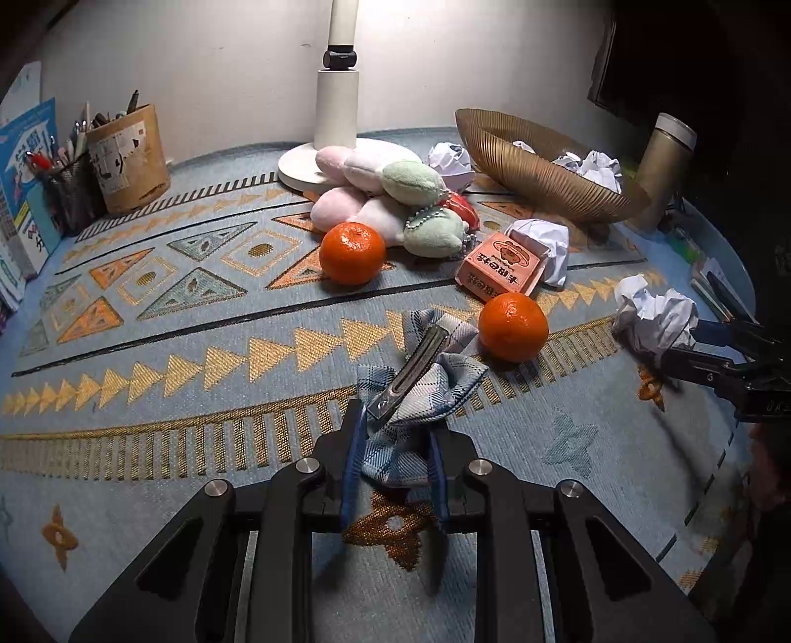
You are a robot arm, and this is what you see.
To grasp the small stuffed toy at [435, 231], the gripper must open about 3.9 cm.
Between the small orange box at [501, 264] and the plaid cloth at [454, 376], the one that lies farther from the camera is the small orange box.
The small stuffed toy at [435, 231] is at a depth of 18.5 cm.
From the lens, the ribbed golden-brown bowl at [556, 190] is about 23.1 cm away.
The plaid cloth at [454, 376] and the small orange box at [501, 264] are 11.0 cm apart.
